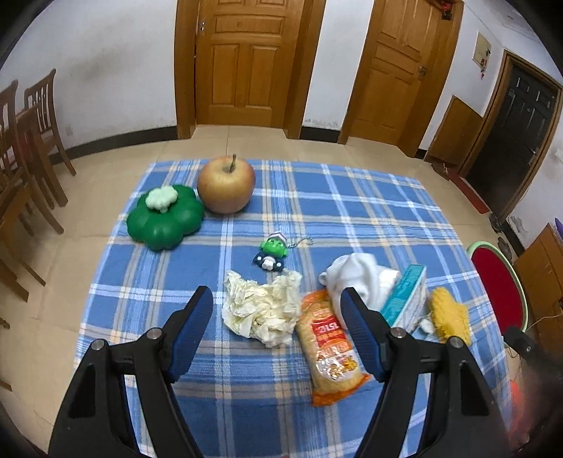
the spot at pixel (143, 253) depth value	0.205m
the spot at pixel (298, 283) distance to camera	0.157m
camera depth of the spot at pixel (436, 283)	0.229m
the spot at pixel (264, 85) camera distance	1.469m
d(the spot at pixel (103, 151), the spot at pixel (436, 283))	2.232m
